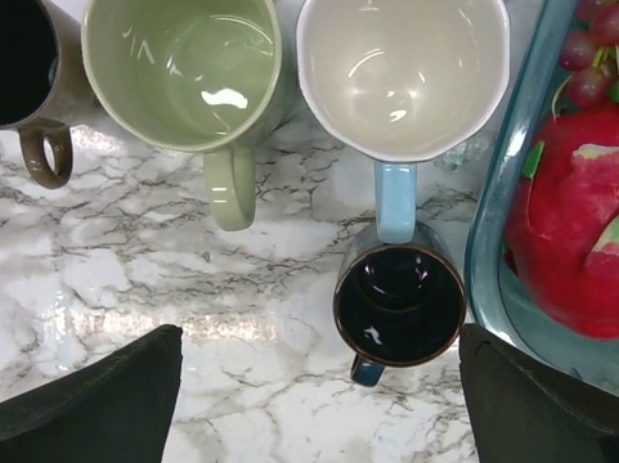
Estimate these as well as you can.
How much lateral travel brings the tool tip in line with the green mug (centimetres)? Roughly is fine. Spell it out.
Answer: Left by eight centimetres
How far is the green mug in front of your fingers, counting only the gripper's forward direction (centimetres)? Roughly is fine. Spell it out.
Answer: Twenty centimetres
